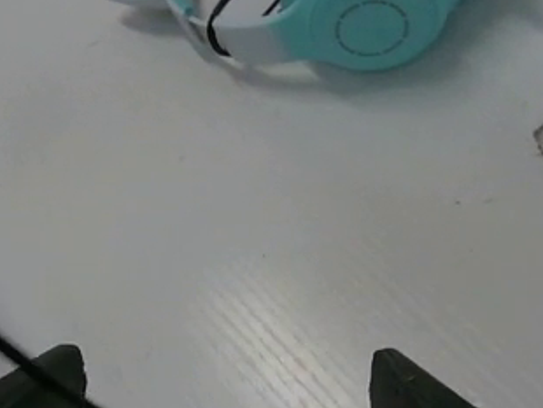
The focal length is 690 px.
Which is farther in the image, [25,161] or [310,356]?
[25,161]

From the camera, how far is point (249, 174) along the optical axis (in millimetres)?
351

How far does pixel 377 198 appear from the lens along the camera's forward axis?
12.72 inches

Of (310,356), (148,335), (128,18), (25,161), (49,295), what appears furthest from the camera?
(128,18)

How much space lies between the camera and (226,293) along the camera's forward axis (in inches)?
12.52

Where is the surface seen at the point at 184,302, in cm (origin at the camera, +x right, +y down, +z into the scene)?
(-4.1, 4.7, 32.2)

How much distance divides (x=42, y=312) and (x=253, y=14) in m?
0.20

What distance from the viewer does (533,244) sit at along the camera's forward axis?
292mm

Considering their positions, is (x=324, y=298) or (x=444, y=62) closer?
(x=324, y=298)

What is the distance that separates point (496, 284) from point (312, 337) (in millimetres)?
80

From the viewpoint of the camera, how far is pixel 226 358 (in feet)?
0.99

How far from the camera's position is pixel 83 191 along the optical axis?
0.38 meters

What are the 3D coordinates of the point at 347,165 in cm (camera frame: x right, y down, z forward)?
(3.7, -1.8, 33.8)

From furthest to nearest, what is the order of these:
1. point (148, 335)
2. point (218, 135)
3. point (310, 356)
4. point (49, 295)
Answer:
point (218, 135) → point (49, 295) → point (148, 335) → point (310, 356)

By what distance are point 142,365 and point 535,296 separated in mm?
173

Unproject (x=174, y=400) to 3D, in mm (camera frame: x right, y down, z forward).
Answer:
(-43, 87, 297)

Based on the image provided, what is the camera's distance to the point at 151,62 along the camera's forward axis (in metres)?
0.41

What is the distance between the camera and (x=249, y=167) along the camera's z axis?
35.3cm

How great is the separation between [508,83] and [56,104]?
255 millimetres

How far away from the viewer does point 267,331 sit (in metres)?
0.30

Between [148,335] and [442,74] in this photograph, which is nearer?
[148,335]

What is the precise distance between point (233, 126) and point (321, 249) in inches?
3.61

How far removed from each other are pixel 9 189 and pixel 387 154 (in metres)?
0.21
